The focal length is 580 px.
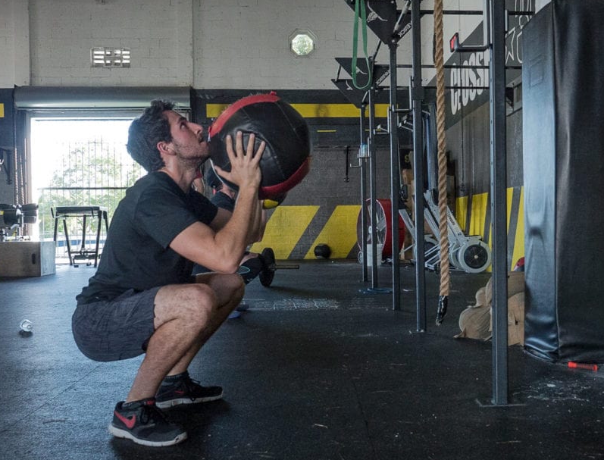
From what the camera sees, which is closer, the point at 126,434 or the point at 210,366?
the point at 126,434

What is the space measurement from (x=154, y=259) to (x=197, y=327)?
0.27 m

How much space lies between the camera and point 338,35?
29.5 ft

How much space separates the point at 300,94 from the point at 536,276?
6.95 metres

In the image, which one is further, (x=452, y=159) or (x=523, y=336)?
(x=452, y=159)

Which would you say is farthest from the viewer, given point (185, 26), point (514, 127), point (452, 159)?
point (185, 26)

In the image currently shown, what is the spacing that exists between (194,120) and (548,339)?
7.21 meters

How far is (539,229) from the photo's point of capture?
8.12 ft

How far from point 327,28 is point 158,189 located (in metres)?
7.93

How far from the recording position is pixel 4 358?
2.73m

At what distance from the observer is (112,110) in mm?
8921

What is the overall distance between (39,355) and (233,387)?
1177mm

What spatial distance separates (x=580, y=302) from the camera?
7.71 ft

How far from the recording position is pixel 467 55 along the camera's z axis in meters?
6.50

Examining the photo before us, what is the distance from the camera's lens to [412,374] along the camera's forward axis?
2262mm

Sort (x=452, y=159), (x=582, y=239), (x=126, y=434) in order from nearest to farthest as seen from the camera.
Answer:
(x=126, y=434) → (x=582, y=239) → (x=452, y=159)

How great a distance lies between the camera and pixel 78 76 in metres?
8.93

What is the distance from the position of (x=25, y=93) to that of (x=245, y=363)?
7.75 m

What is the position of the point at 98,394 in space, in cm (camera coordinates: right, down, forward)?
(-74, 60, 212)

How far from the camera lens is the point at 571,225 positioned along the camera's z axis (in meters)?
2.33

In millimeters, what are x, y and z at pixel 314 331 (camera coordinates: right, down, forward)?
(68, 562, 3202)

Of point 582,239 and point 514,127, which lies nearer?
point 582,239

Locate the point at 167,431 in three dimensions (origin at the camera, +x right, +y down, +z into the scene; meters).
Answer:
(-0.38, 0.56, 1.62)
